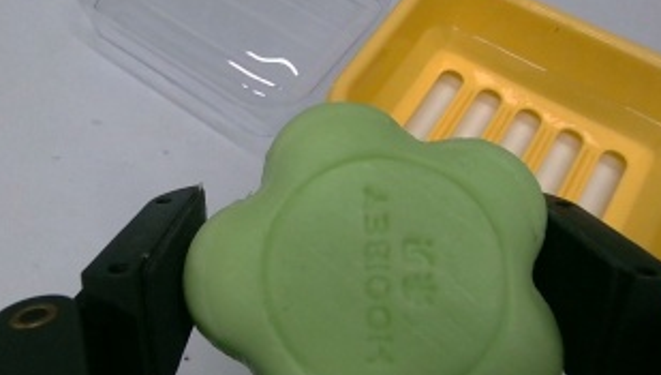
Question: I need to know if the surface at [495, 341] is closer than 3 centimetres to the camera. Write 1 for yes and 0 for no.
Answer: 0

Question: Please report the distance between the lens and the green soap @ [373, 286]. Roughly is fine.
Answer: 7 centimetres.

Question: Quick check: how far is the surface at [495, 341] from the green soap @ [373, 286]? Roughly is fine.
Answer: 2 centimetres.

